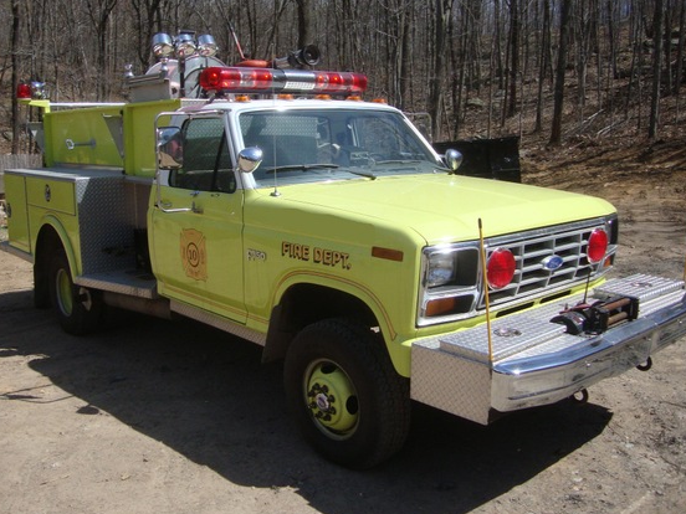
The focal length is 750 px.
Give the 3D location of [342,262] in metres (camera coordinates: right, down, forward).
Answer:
(0.00, 0.03, 4.04)

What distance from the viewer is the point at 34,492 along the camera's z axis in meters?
4.15

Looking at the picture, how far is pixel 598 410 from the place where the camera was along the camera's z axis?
16.6 ft

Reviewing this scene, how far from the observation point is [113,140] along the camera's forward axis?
22.1ft

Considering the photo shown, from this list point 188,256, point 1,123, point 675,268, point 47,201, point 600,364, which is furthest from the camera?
point 1,123

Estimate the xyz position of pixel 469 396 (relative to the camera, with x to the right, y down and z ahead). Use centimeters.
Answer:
(59, 66, 353)

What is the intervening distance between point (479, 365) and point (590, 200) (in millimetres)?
1875

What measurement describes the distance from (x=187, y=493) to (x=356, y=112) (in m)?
2.96

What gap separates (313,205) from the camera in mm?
4341

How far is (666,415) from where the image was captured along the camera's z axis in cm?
491

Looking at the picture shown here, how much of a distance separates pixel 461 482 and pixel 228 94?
3.20 m

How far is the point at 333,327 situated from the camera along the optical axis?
4.19m

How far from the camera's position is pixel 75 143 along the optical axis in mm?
7545

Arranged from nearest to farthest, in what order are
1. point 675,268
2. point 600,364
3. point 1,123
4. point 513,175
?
point 600,364 → point 675,268 → point 513,175 → point 1,123

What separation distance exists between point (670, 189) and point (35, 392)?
12.0 m

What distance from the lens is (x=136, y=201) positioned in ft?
21.6

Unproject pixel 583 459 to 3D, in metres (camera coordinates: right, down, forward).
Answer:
(1.41, 1.19, 4.41)

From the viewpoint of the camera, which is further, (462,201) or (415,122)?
(415,122)

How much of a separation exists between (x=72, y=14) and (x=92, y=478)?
32.4 meters

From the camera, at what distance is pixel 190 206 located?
17.2ft

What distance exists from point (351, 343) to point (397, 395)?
14.6 inches

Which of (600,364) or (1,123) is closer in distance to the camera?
(600,364)

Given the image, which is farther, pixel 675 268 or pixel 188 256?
pixel 675 268
